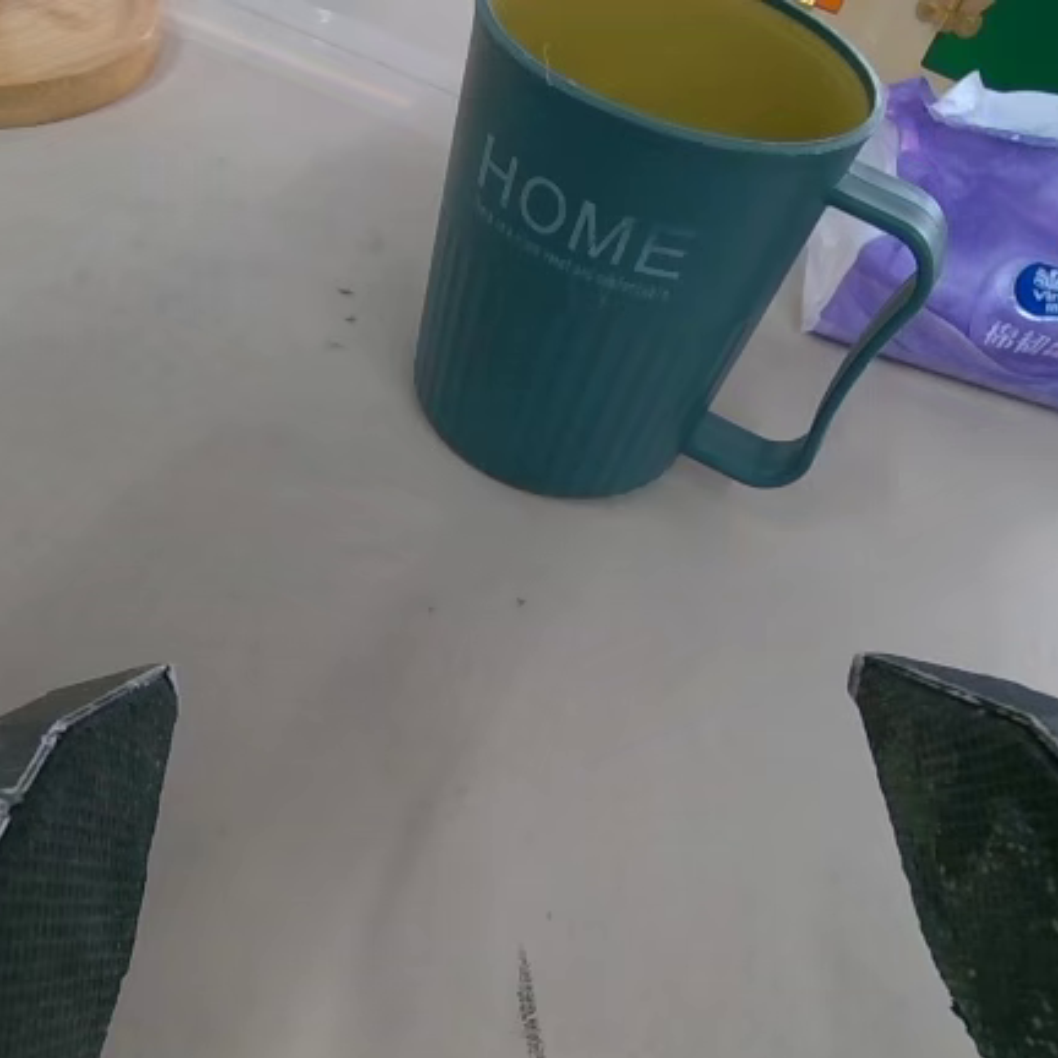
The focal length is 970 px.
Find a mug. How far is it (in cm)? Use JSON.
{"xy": [655, 153], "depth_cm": 15.8}
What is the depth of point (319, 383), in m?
0.23
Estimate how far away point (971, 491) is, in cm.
25.5
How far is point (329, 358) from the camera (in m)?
0.24
